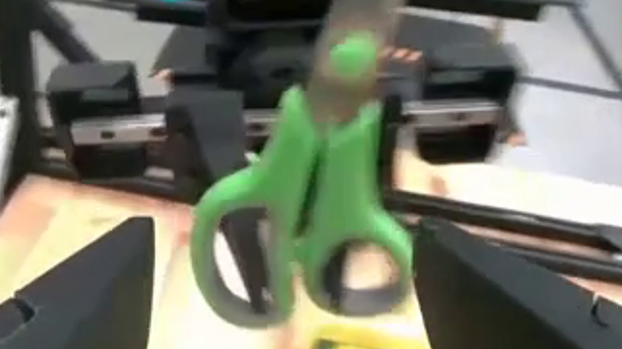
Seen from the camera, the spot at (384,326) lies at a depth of 64.4 cm.
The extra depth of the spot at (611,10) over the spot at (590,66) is 61.4 cm.
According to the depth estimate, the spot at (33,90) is 65.9 cm from the camera.
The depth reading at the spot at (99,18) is 274.6 cm.
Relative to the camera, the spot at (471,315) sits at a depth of 9.1 cm.
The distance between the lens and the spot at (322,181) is 17.0 cm.
